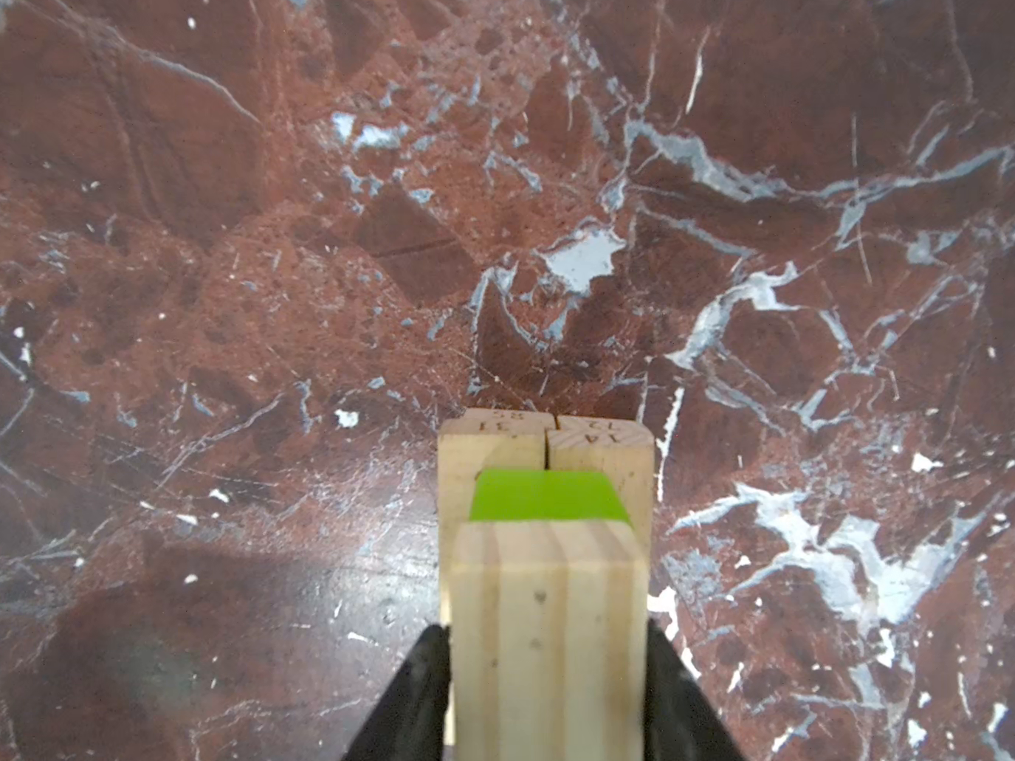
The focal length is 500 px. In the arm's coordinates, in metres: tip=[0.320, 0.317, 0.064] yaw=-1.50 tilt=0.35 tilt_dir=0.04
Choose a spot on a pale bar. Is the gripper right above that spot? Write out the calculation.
Pale bar: pixel (545, 683)
Spot straight below the gripper: (530, 649)
Error right in the picture: about 0.003 m
Error up in the picture: about 0.009 m (measured parallel to the ground, though from here the point appears below the landing spot)
Picture right, in the arm's axes = (cos(yaw), sin(yaw)) = (cos(-1.50), sin(-1.50)) = (0.071, -0.997)
Picture up, in the arm's axes = (-sin(yaw), cos(yaw)) = (0.997, 0.071)
Move = error right * picture right + error up * picture up = 0.003 * (0.071, -0.997) + 0.009 * (0.997, 0.071) = (0.009, -0.002) m
Goal = tip + move = (0.320, 0.317) + (0.009, -0.002) = (0.329, 0.315) m
Length of the move = sqrt(0.009^2 + (-0.002)^2) = 0.009 m
Lined up (within 0.02 m)? 0.009 < 0.02, so yes
